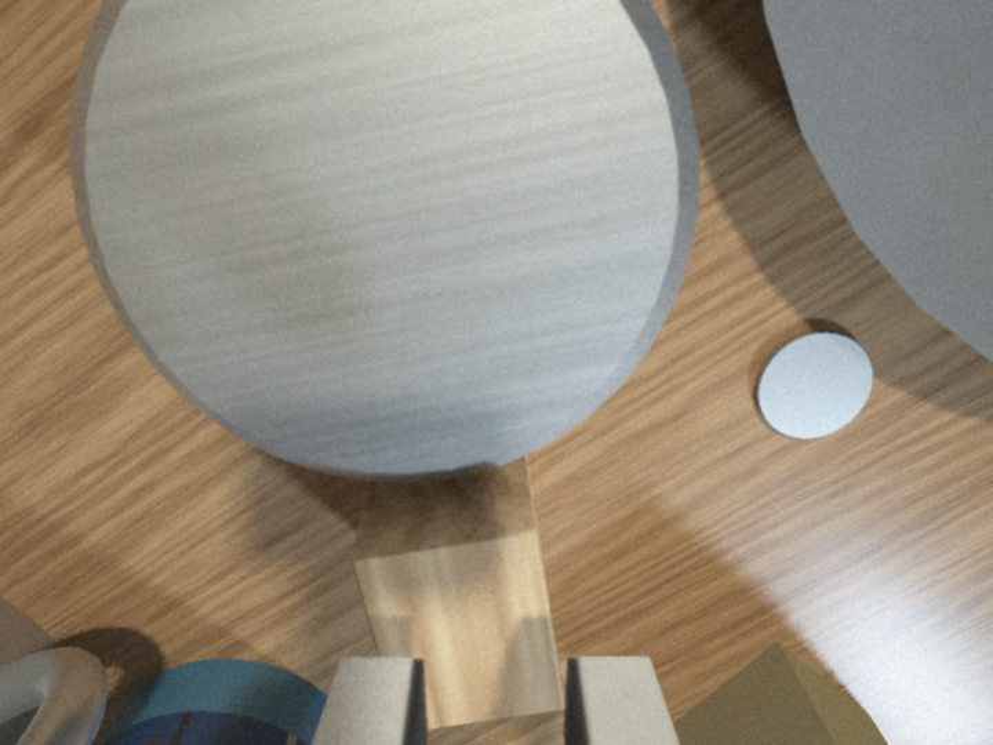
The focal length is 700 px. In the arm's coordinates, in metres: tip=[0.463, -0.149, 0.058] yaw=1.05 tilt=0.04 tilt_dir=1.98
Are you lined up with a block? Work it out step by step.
Block: at (462, 592)
Spot straight below the gripper: (491, 570)
Error right in the image ≈ -0.005 m
Error up in the image ≈ -0.004 m
Image right, in the arm's axes = (cos(yaw), sin(yaw)) = (cos(1.05), sin(1.05)) = (0.498, 0.867)
Image up, in the arm's axes = (-sin(yaw), cos(yaw)) = (-0.867, 0.498)
Move = error right × image right + error up × image up = -0.005 × (0.498, 0.867) + (-0.004) × (-0.867, 0.498) = (0.001, -0.006) m
Goal = tip + move = (0.463, -0.149) + (0.001, -0.006) = (0.464, -0.155) m
Length of the move = √(0.001² + (-0.006)²) = 0.006 m
Lined up (within 0.02 m)? 0.006 < 0.02, so yes
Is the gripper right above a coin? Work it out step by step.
Coin: at (814, 384)
Spot straight below the gripper: (491, 570)
Error right in the image ≈ 0.065 m
Error up in the image ≈ 0.014 m
Image right, in the arm's axes = (cos(yaw), sin(yaw)) = (cos(1.05), sin(1.05)) = (0.498, 0.867)
Image up, in the arm's axes = (-sin(yaw), cos(yaw)) = (-0.867, 0.498)
Move = error right × image right + error up × image up = 0.065 × (0.498, 0.867) + 0.014 × (-0.867, 0.498) = (0.020, 0.063) m
Goal = tip + move = (0.463, -0.149) + (0.020, 0.063) = (0.483, -0.086) m
Length of the move = √(0.020² + 0.063²) = 0.066 m
Lined up (within 0.02 m)? 0.066 ≥ 0.02, so no
